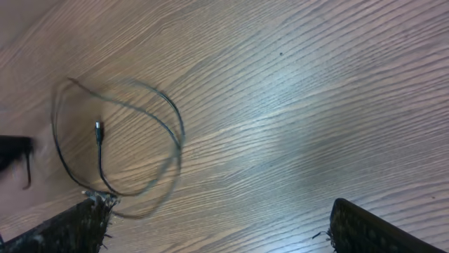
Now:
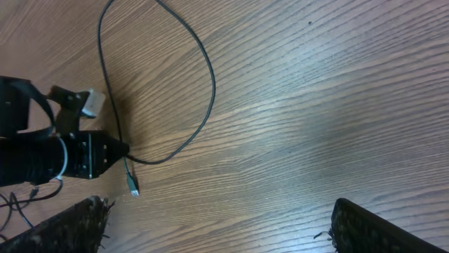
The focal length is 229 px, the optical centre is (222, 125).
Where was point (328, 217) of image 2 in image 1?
[309, 223]
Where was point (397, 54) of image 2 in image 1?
[353, 78]
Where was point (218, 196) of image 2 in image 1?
[208, 211]
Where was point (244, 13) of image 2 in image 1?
[225, 46]
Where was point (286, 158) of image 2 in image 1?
[268, 171]
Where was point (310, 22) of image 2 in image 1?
[281, 53]
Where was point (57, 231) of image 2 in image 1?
on the gripper
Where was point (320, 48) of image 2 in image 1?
[291, 74]
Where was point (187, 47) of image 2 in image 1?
[175, 75]
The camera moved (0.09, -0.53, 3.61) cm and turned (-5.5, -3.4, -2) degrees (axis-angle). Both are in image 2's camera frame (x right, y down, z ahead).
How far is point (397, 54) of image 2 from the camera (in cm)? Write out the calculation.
In image 1: (353, 78)
Lens distortion: small
Corrected for the turn = (353, 78) rotated by (5.5, 3.4, 2) degrees = (377, 57)
Parallax in x = 377 - 397 = -20 px
Pixels from centre = 377 - 222 = 155 px
Depth = (focal length * move right - pixels from centre * move ahead) / parallax = (229 * 0.09 - 155 * 3.61) / (-20) = (20.61 - 559.55) / (-20) = -538.94 / (-20) = 26.9 cm
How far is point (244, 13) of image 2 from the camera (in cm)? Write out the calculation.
In image 1: (225, 46)
Lens distortion: small
Corrected for the turn = (225, 46) rotated by (5.5, 3.4, 2) degrees = (242, 21)
Parallax in y = 21 - 13 = 8 px, too small to triangulate
Estimated depth ≈ 31.7 cm
